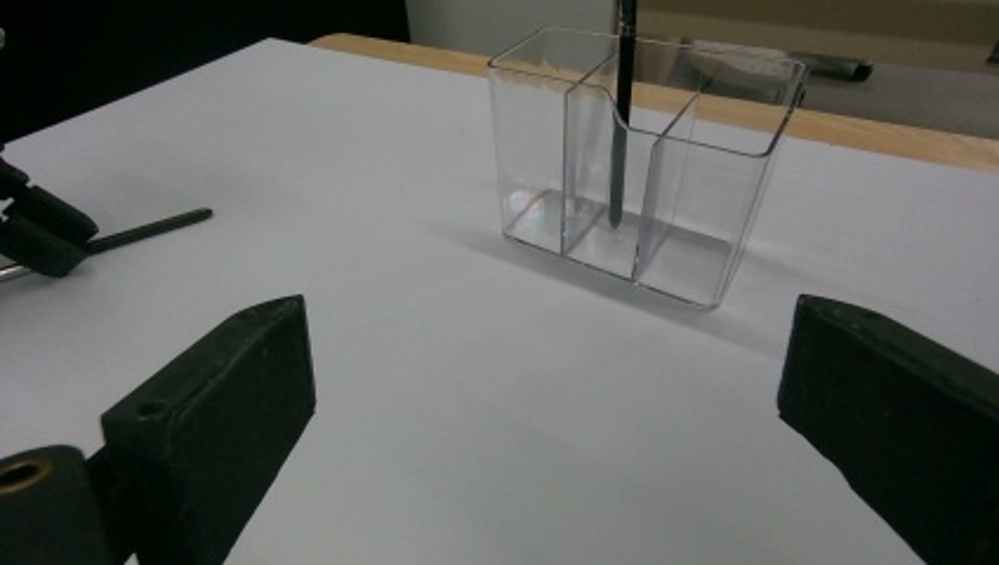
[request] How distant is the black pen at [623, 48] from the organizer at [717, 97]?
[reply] 5.1 cm
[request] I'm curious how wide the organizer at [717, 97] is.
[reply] 12.7 cm
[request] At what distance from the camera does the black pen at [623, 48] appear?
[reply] 24.5 cm
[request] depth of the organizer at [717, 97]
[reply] 24.1 cm
